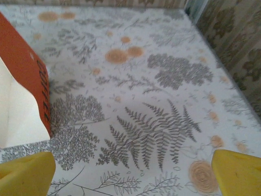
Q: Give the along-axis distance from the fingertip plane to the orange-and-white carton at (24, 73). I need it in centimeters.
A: Around 9.2 centimeters
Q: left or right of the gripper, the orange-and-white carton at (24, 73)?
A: Left
